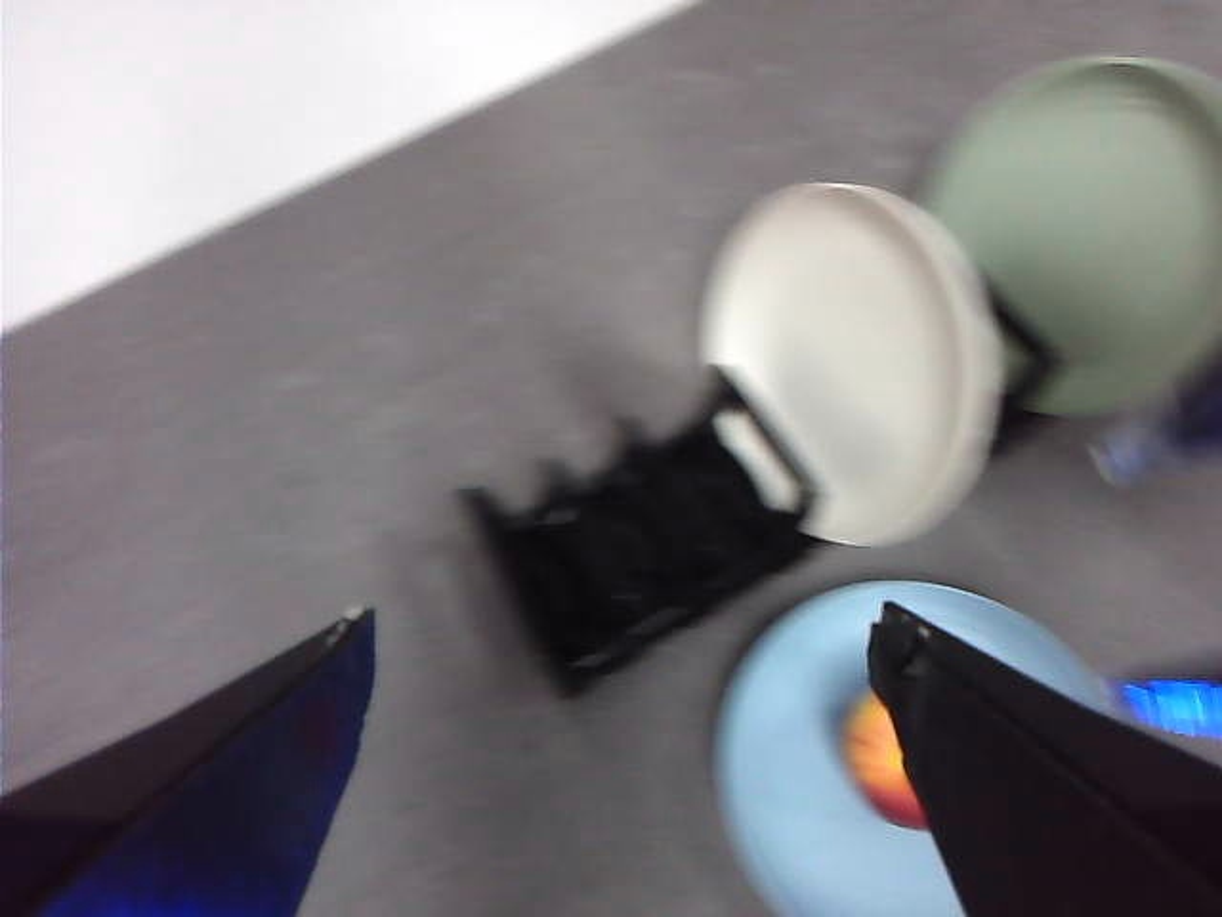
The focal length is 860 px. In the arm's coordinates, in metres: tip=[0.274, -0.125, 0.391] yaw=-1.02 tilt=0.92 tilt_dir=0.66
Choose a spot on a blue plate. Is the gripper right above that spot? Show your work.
Blue plate: at (816, 849)
Spot straight below the gripper: (735, 897)
Offset right in the image ~ 0.044 m
Offset up in the image ~ 0.022 m
Image right, in the arm's axes = (cos(yaw), sin(yaw)) = (cos(-1.02), sin(-1.02)) = (0.523, -0.852)
Image up, in the arm's axes = (-sin(yaw), cos(yaw)) = (0.852, 0.523)
Move = offset right * image right + offset up * image up = 0.044 * (0.523, -0.852) + 0.022 * (0.852, 0.523) = (0.042, -0.026) m
Goal = tip + move = (0.274, -0.125) + (0.042, -0.026) = (0.316, -0.151) m
Length of the move = sqrt(0.042**2 + (-0.026)**2) = 0.049 m
Lined up (within 0.02 m)? 0.049 >= 0.02, so no
